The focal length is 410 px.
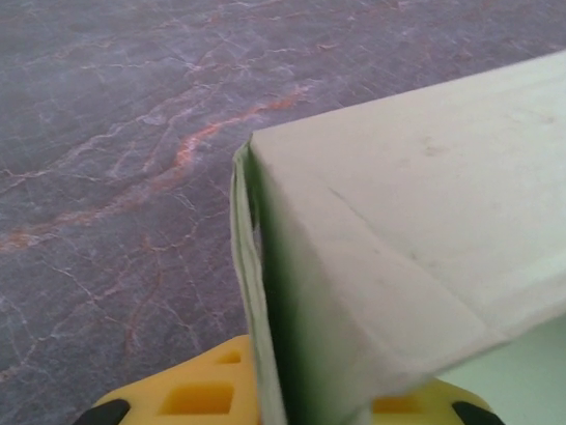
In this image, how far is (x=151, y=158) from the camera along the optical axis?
0.182 m

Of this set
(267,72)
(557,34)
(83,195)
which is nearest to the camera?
(83,195)

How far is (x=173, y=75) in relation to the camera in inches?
8.63

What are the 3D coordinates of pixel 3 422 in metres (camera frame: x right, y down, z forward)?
(-0.080, 0.060, 0.117)

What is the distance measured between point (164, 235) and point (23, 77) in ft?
0.406

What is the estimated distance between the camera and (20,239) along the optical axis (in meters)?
0.151

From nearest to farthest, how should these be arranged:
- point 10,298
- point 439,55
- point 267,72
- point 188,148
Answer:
point 10,298 → point 188,148 → point 267,72 → point 439,55

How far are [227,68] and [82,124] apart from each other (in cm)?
8.4

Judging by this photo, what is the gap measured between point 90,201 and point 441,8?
28.6cm

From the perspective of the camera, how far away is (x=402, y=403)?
0.064 meters

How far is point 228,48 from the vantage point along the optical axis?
0.241 meters

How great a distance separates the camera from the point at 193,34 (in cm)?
24.4

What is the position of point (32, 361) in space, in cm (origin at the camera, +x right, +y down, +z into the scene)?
(-7.8, 4.6, 12.7)

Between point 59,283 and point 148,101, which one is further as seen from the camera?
point 148,101

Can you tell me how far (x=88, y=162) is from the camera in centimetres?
17.7

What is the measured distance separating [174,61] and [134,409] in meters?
0.205

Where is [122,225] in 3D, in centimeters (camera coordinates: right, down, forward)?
(-6.3, 0.5, 16.0)

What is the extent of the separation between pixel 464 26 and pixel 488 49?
0.097 ft

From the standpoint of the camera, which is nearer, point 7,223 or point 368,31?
point 7,223

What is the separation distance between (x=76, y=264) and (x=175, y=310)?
4.1cm

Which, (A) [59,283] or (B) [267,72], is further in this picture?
(B) [267,72]

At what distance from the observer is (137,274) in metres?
0.148

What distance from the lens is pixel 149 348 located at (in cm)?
13.3
